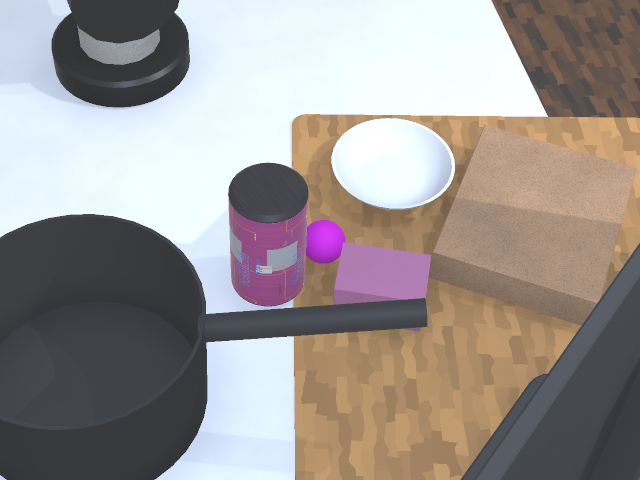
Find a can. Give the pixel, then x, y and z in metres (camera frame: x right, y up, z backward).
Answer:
(268, 233), at (-0.042, 0.005, -0.962)

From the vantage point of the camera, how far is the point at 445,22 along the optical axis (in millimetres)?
1301

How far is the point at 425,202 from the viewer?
43.12 inches

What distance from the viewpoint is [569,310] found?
40.70 inches

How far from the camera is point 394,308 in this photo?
876mm

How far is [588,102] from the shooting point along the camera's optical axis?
259.4 cm

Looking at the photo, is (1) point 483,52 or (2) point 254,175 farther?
(1) point 483,52

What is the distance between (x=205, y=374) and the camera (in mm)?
942

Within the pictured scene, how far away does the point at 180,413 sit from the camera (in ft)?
2.95

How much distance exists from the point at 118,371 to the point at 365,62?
0.45 metres

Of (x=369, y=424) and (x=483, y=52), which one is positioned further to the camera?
(x=483, y=52)

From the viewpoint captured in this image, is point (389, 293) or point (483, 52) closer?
point (389, 293)

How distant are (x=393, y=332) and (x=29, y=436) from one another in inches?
13.23

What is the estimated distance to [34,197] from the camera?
111.8cm

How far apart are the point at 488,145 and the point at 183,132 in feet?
0.99

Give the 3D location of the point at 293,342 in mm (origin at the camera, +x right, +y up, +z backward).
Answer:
(-23, -89, -1024)

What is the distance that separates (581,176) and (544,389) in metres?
0.68

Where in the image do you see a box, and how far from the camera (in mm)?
[533,225], 1066 mm

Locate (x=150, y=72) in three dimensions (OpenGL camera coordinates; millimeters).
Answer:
(-169, 167, -1182)
